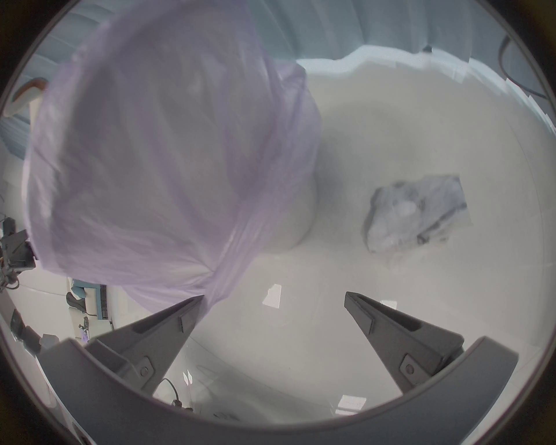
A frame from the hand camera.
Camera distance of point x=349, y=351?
About 14.5 cm from the camera.
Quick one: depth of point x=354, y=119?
Roughly 21.8 cm.
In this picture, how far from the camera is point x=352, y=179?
Around 20.2 cm.
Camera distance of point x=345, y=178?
It's about 20.8 cm away.
